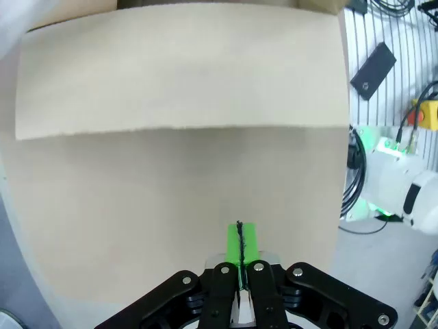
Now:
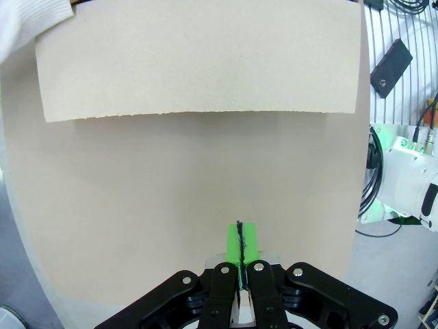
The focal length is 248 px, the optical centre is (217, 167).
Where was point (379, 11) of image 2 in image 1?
[363, 15]
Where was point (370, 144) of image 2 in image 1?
[352, 146]
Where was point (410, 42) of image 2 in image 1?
[394, 44]
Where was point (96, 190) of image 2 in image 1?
[92, 197]
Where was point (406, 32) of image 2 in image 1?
[390, 35]
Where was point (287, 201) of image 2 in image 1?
[271, 204]
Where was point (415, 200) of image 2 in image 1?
[397, 199]
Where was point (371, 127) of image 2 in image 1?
[353, 130]
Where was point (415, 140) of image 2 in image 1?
[398, 141]
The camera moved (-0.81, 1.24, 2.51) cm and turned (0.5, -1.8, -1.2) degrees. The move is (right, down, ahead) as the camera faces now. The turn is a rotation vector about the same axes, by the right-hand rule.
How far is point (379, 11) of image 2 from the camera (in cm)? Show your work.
In image 1: (363, 15)
Lens distortion: too large to triangulate
Depth by eye ≈ 39.6 cm
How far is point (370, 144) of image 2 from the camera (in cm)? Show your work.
In image 1: (352, 146)
Lens distortion: too large to triangulate
Depth by eye ≈ 45.1 cm
